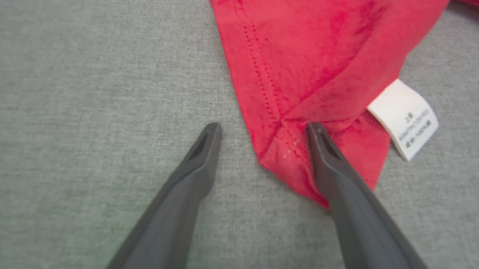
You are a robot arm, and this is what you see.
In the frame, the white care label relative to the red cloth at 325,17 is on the right.
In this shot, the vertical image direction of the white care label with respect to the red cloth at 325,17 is down.
